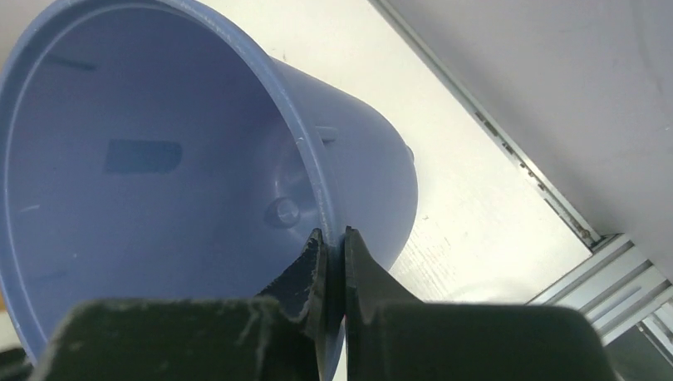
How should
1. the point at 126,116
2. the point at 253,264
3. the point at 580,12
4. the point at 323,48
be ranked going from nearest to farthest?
the point at 126,116, the point at 253,264, the point at 580,12, the point at 323,48

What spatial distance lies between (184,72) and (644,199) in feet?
1.579

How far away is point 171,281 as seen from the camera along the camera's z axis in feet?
0.853

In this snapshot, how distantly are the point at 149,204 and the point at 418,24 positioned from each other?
1.606 feet

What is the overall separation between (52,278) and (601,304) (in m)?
0.574

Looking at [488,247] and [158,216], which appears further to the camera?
[488,247]

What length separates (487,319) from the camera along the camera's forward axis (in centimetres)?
3.2

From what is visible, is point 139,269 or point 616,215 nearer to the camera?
point 139,269

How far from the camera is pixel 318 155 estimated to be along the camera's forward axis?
127 mm

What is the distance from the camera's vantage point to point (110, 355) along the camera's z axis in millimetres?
30

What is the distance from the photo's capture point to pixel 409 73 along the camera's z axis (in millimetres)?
555

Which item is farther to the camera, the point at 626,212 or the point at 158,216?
the point at 626,212

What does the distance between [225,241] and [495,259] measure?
363 millimetres

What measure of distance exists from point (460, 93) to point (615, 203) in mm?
250

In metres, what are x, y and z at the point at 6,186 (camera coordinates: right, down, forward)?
(-0.204, -0.002, 0.221)

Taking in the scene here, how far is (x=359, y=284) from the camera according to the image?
0.087 metres

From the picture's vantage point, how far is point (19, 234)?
0.743 ft

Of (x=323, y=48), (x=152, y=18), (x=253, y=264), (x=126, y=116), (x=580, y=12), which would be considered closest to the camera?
(x=152, y=18)

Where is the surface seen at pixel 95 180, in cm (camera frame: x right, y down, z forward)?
(-16.6, -0.7, 24.5)

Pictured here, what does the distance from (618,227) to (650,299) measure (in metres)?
0.095

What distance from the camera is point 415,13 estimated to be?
55.6 centimetres

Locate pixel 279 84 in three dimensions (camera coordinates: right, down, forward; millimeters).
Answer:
(-20, -38, 128)

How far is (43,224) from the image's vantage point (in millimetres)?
233
